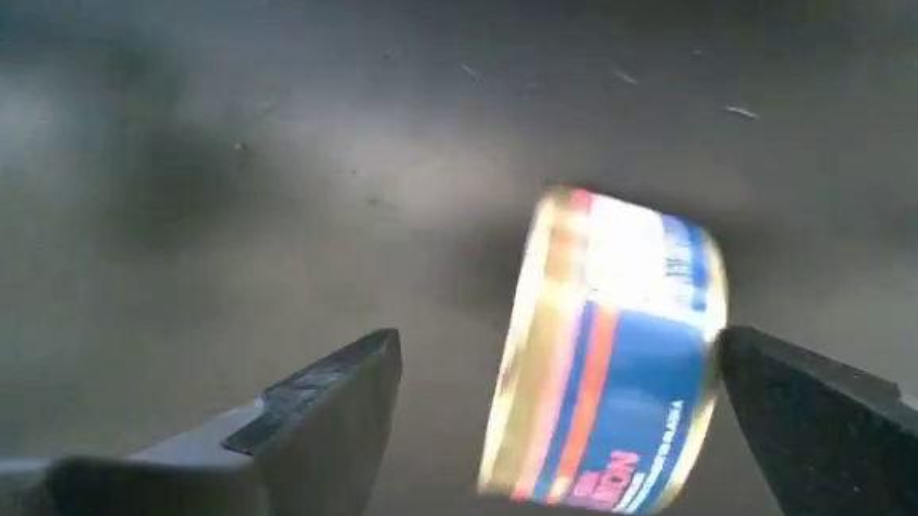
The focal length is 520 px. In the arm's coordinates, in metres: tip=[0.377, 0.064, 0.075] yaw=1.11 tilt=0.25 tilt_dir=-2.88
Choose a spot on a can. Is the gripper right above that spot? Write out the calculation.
Can: at (613, 363)
Going straight down, the gripper lands at: (567, 347)
Offset right in the picture ≈ 0.010 m
Offset up in the picture ≈ -0.002 m
Picture right, in the arm's axes = (cos(yaw), sin(yaw)) = (cos(1.11), sin(1.11)) = (0.445, 0.896)
Picture up, in the arm's axes = (-sin(yaw), cos(yaw)) = (-0.896, 0.445)
Move = offset right · picture right + offset up · picture up = 0.010 · (0.445, 0.896) + (-0.002) · (-0.896, 0.445) = (0.006, 0.008) m
Target = tip + move = (0.377, 0.064) + (0.006, 0.008) = (0.383, 0.072) m
Distance to move = √(0.006² + 0.008²) = 0.010 m
Lined up (within 0.02 m)? 0.010 < 0.02, so yes
